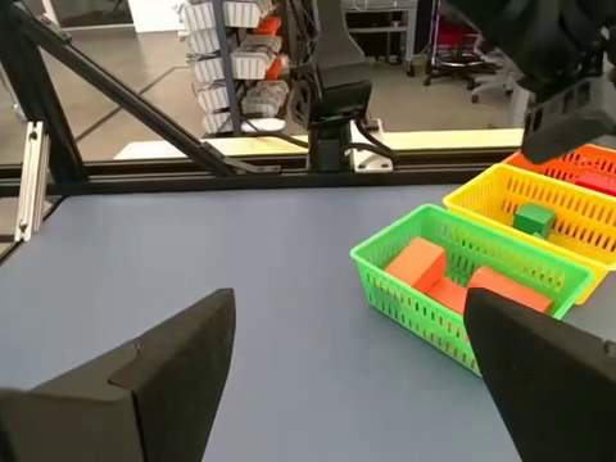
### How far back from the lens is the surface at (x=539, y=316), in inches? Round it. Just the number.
3

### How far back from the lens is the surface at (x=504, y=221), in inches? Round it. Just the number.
17

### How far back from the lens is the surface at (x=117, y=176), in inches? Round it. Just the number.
22

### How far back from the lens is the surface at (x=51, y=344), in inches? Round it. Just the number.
13

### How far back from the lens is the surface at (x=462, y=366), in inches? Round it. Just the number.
12

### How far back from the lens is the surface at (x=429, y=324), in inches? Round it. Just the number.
12

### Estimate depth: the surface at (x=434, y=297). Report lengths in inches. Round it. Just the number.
13

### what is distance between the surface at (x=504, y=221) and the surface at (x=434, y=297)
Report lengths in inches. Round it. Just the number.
7

